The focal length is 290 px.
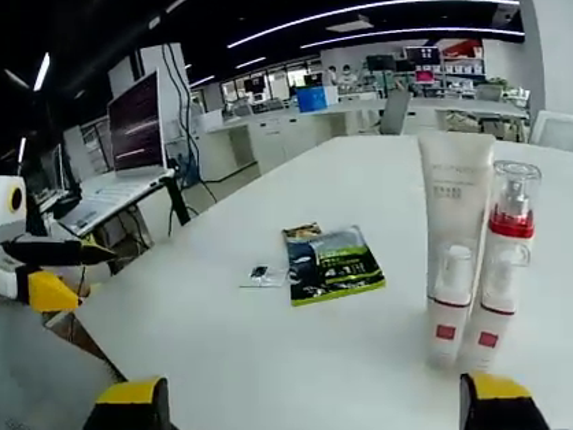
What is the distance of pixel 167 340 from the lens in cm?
31.6

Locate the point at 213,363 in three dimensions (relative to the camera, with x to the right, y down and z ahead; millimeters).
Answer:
(-81, 154, 268)

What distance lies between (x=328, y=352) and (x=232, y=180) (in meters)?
3.58

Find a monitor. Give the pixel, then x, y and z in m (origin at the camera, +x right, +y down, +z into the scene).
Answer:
(137, 121), at (-0.370, -0.242, 0.624)

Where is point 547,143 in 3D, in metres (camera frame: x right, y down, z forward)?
(1.011, -0.338, 0.766)

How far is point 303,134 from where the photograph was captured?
2804 millimetres

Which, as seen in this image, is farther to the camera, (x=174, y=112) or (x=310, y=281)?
(x=174, y=112)

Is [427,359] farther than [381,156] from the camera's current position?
No

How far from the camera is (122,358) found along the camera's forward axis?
297 mm

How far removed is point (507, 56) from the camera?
3.89m

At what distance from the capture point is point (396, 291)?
30.7cm

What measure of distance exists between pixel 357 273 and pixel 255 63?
5865 millimetres

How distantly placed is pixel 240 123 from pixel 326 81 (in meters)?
2.80

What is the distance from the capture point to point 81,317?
0.41 m

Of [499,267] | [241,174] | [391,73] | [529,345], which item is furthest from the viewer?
[391,73]

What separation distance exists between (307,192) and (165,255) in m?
0.34

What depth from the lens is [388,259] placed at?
0.36 meters

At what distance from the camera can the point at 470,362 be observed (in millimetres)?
175
